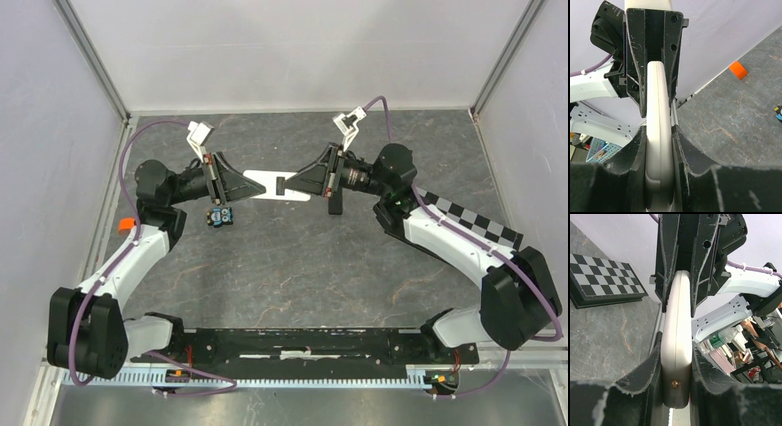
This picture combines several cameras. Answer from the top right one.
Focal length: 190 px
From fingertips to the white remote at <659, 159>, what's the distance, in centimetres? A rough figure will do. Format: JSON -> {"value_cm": 5}
